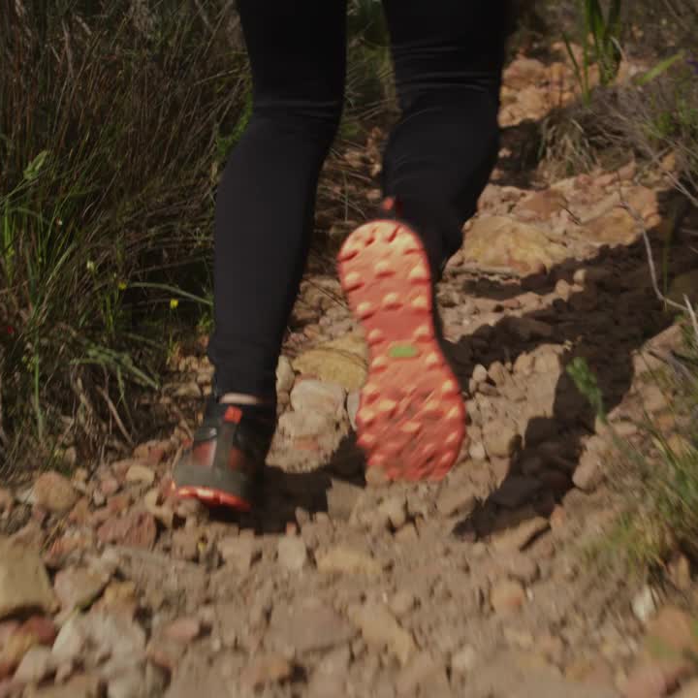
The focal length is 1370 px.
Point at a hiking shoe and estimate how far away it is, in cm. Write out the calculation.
Position in the image: (400, 357)
Opposite edges: (378, 222), (423, 478)
Apparent size = sqrt((423 - 378)^2 + (478 - 222)^2) = 260 px
Actual size: about 27.1 cm
Distance from the camera = focal length * actual size / apparent size = 1370 * 27.1 / 260 = 142.8 cm
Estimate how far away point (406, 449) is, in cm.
144.6
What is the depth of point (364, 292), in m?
1.426
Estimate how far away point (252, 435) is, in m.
1.460
